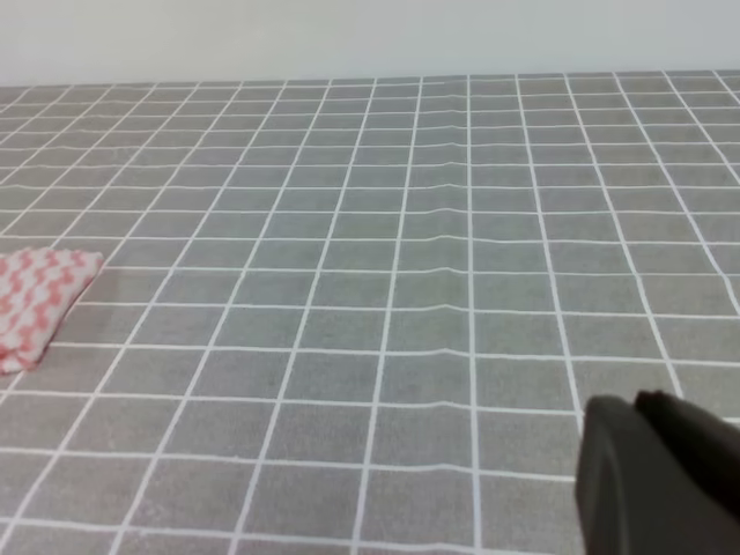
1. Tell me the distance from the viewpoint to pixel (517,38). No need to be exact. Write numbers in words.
Six hundred fifty-three millimetres.
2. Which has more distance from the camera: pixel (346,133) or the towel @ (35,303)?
Pixel (346,133).
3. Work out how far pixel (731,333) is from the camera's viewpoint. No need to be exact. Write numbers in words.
Three hundred forty-three millimetres.
